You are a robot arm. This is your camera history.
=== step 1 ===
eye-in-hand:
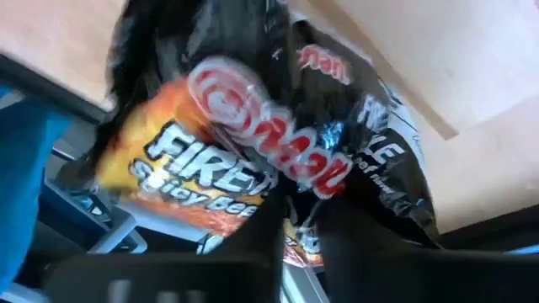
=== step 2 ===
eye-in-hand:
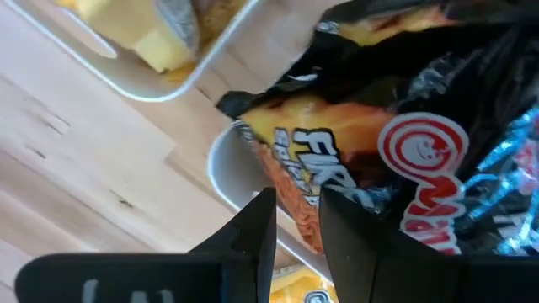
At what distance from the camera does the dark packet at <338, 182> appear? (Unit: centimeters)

10.0

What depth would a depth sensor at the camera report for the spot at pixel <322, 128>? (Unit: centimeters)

9.7

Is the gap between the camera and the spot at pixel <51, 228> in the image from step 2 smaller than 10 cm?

No.

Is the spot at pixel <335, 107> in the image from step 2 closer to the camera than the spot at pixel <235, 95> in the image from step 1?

No.

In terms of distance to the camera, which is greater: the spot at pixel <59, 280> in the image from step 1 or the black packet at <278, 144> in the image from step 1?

black packet at <278, 144> in the image from step 1

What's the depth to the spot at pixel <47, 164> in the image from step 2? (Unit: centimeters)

21.9

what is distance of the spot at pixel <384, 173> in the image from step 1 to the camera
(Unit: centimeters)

8.0

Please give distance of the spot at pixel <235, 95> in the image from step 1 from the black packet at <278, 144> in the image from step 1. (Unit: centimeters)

1.7

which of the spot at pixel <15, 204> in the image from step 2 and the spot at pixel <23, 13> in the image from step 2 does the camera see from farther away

spot at pixel <15, 204> in the image from step 2

